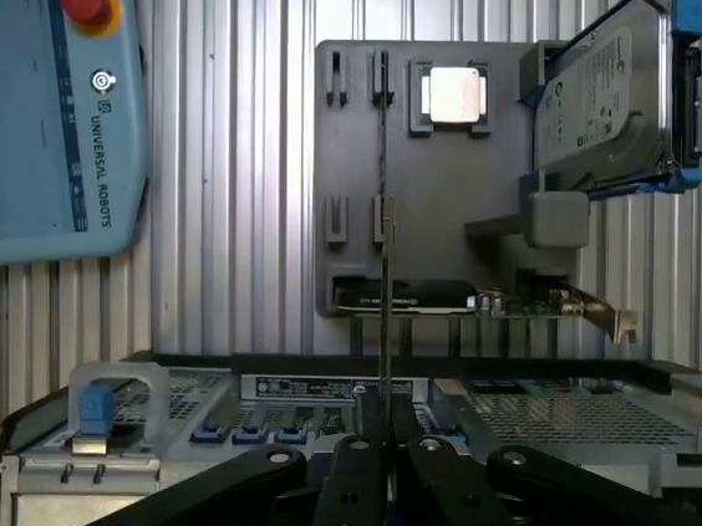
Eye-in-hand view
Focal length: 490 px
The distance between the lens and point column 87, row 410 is 22.2 cm.
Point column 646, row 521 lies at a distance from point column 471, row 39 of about 38.6 cm.
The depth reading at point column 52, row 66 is 34.4 cm.
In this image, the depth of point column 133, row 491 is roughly 21.8 cm.
